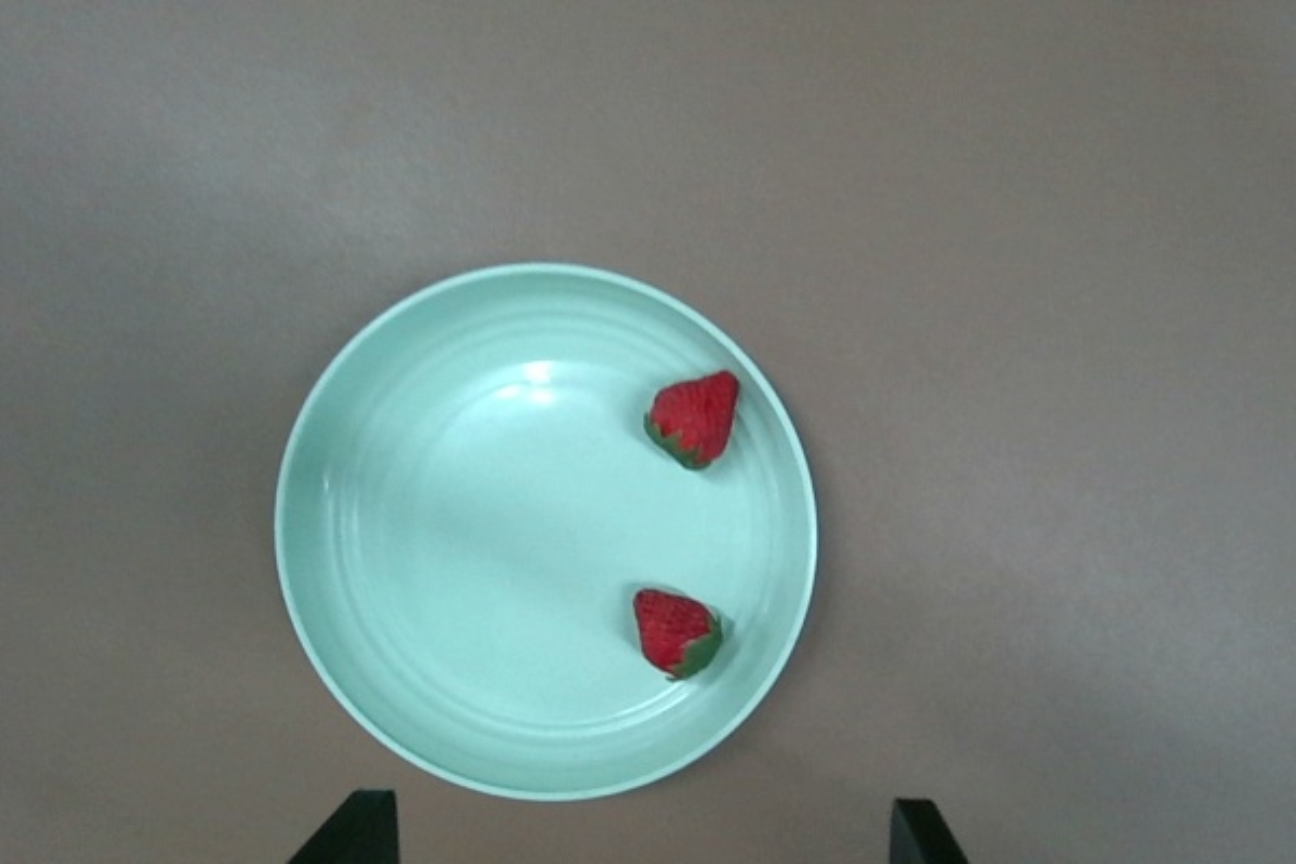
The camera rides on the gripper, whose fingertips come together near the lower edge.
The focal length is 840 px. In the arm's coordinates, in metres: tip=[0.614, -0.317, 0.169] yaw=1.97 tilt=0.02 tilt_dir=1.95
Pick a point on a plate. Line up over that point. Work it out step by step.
Plate: pixel (478, 513)
Going straight down, the gripper lands at: (664, 658)
Gap right in the picture ≈ -0.071 m
Gap up in the picture ≈ 0.055 m
Picture right, in the arm's axes = (cos(yaw), sin(yaw)) = (cos(1.97), sin(1.97)) = (-0.389, 0.921)
Picture up, in the arm's axes = (-sin(yaw), cos(yaw)) = (-0.921, -0.389)
Move = gap right × picture right + gap up × picture up = -0.071 × (-0.389, 0.921) + 0.055 × (-0.921, -0.389) = (-0.023, -0.087) m
New position = tip + move = (0.614, -0.317) + (-0.023, -0.087) = (0.591, -0.404) m
Length of the move = √((-0.023)² + (-0.087)²) = 0.090 m
Lined up to begin with (within 0.02 m)? 0.090 ≥ 0.02, so no
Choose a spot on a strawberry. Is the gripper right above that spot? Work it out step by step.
Strawberry: pixel (687, 422)
Going straight down, the gripper lands at: (664, 658)
Gap right in the picture ≈ 0.012 m
Gap up in the picture ≈ 0.087 m
Picture right, in the arm's axes = (cos(yaw), sin(yaw)) = (cos(1.97), sin(1.97)) = (-0.389, 0.921)
Picture up, in the arm's axes = (-sin(yaw), cos(yaw)) = (-0.921, -0.389)
Move = gap right × picture right + gap up × picture up = 0.012 × (-0.389, 0.921) + 0.087 × (-0.921, -0.389) = (-0.085, -0.023) m
New position = tip + move = (0.614, -0.317) + (-0.085, -0.023) = (0.529, -0.340) m
Length of the move = √((-0.085)² + (-0.023)²) = 0.088 m
Lined up (within 0.02 m)? 0.088 ≥ 0.02, so no
